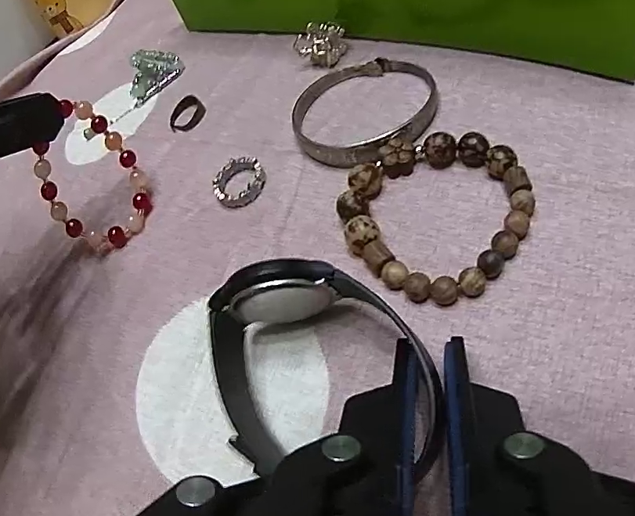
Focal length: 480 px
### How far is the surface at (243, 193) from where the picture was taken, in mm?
186 millimetres.

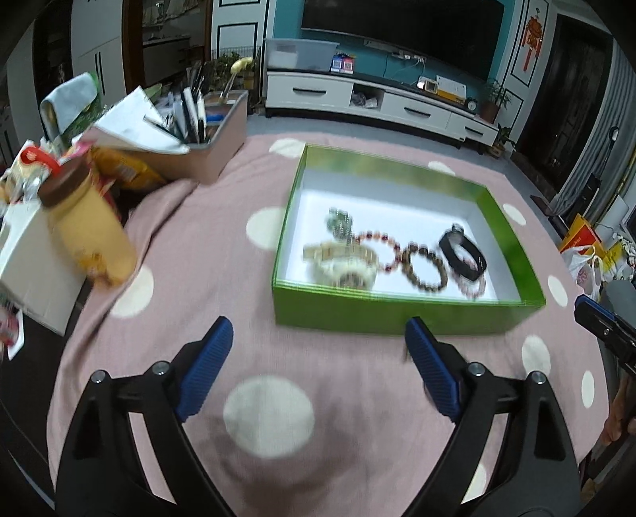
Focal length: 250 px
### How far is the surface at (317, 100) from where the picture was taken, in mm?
1499 millimetres.

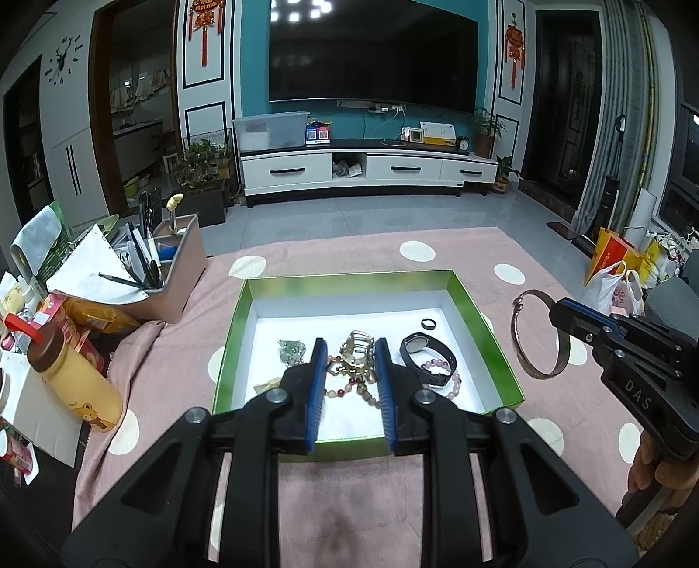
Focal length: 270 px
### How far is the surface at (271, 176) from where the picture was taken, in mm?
1644 millimetres.

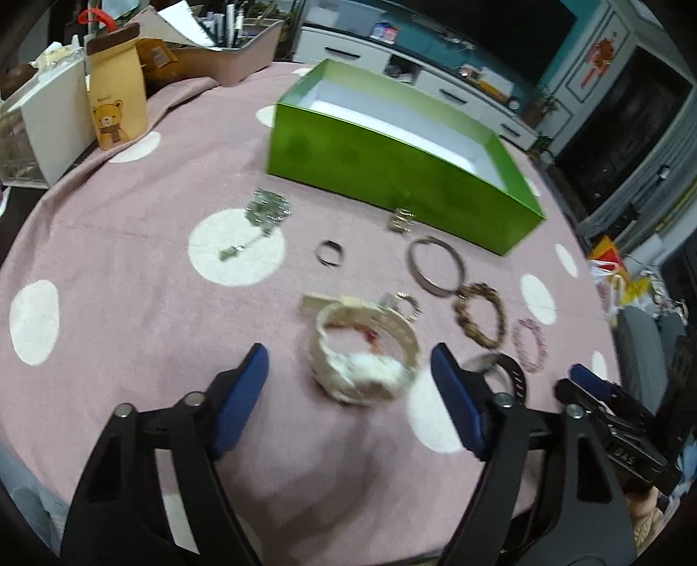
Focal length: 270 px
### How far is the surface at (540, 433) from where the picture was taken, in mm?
56 millimetres.

